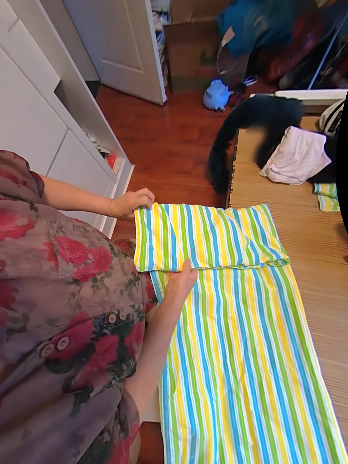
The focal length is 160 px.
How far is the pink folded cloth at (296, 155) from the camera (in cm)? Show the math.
Opposite edges: (263, 167), (331, 166)
Actual size ≈ 25.7 cm
Size in pixels = √((331 − 263)² + (167 − 166)²) = 68 px
Depth = focal length × actual size ÷ size in pixels = 160 × 25.7 ÷ 68 = 60.5 cm
